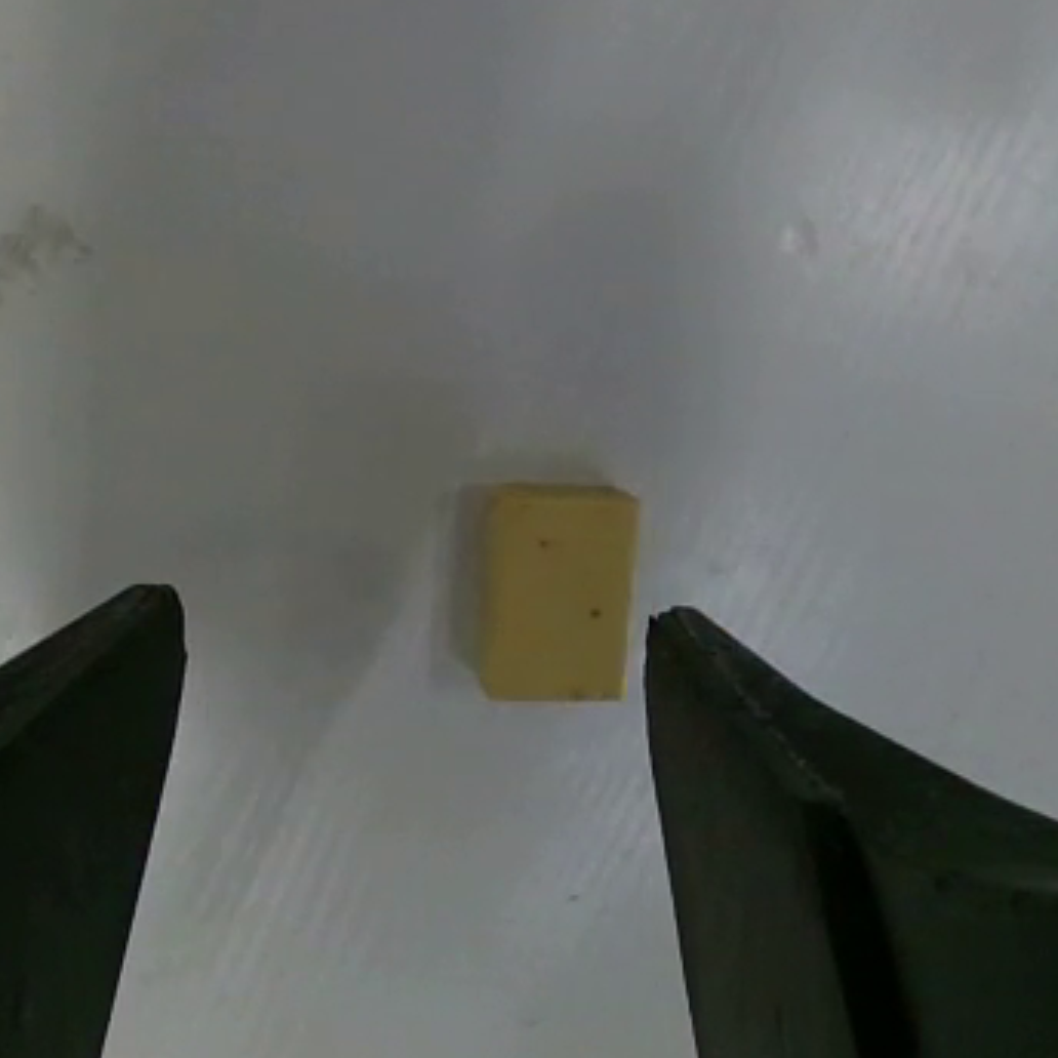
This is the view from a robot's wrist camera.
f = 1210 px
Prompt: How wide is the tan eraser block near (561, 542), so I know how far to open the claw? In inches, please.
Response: Best guess: 0.9 in.

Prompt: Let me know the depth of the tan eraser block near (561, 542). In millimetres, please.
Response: Depth: 185 mm.

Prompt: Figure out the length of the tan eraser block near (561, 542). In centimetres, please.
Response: Maybe 3.4 cm.

